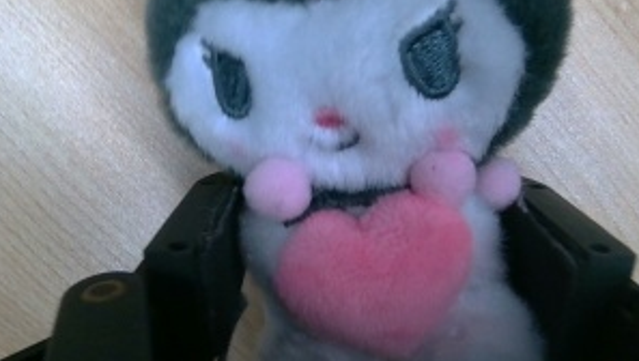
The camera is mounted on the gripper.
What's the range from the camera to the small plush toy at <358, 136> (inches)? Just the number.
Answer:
2.8
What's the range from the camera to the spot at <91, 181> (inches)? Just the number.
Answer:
4.4
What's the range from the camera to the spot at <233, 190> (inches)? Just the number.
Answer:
3.4
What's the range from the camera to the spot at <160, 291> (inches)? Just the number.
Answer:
2.7
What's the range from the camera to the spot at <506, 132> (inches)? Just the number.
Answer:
2.6
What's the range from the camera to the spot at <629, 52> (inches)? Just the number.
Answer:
4.7
